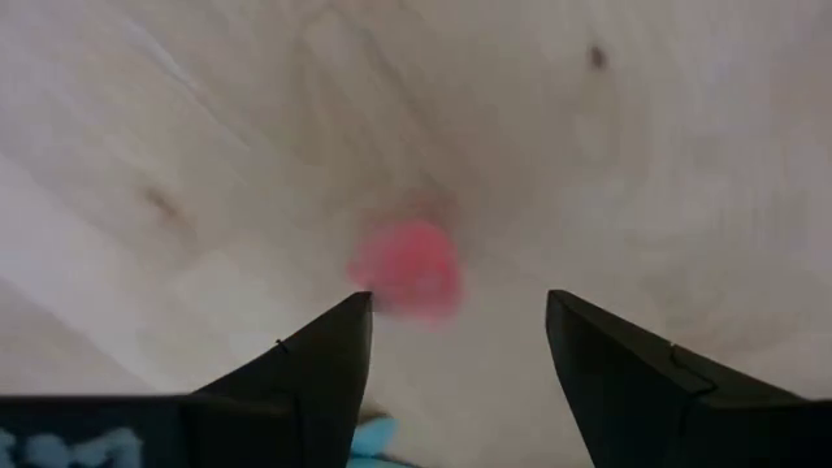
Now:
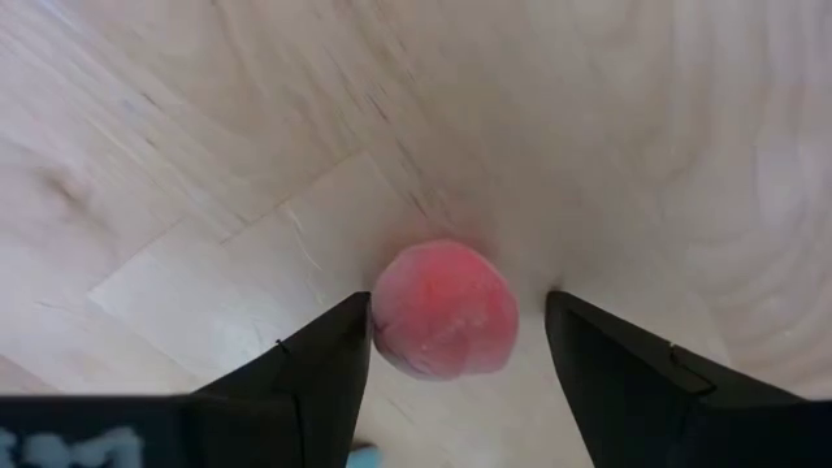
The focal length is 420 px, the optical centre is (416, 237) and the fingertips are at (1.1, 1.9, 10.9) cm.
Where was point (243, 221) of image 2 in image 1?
[298, 225]
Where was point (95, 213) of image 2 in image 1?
[184, 220]
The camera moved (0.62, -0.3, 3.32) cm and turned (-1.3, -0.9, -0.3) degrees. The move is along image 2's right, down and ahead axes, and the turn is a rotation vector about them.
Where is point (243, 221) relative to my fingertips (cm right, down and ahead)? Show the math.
In image 1: (298, 225)
Lens distortion: small
Corrected for the turn = (298, 225) rotated by (1.3, 0.9, 0.3) degrees = (305, 215)
Parallax in x = 305 - 243 = 62 px
Pixels from centre = 305 - 416 = -111 px
Depth = (focal length · move right - pixels from centre · move ahead) / parallax = (420 · 0.62 - (-111) · 3.32) / 62 = (260.4 - (-368.52)) / 62 = 628.92 / 62 = 10.1 cm
Right of the camera = (x - centre x) · depth / focal length = (243 - 416) · 10.1 / 420 = -4.2 cm
Down from the camera = (y - centre y) · depth / focal length = (221 - 237) · 10.1 / 420 = -0.4 cm
Offset = (right, down, depth) - fingertips = (-4.2, -0.4, 10.1) - (1.1, 1.9, 10.9) = (-5.3, -2.3, -0.8) cm
Is that point where the fingertips would close? no
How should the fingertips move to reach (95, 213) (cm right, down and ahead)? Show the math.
In image 1: (184, 220)
Lens distortion: small
Corrected for the turn = (184, 220) rotated by (1.3, 0.9, 0.3) degrees = (192, 209)
Parallax in x = 192 - 95 = 97 px
Pixels from centre = 192 - 416 = -224 px
Depth = (focal length · move right - pixels from centre · move ahead) / parallax = (420 · 0.62 - (-224) · 3.32) / 97 = (260.4 - (-743.68)) / 97 = 1004.08 / 97 = 10.4 cm
Right of the camera = (x - centre x) · depth / focal length = (95 - 416) · 10.4 / 420 = -7.9 cm
Down from the camera = (y - centre y) · depth / focal length = (213 - 237) · 10.4 / 420 = -0.6 cm
Offset = (right, down, depth) - fingertips = (-7.9, -0.6, 10.4) - (1.1, 1.9, 10.9) = (-9.0, -2.5, -0.5) cm
Is that point where the fingertips would close? no
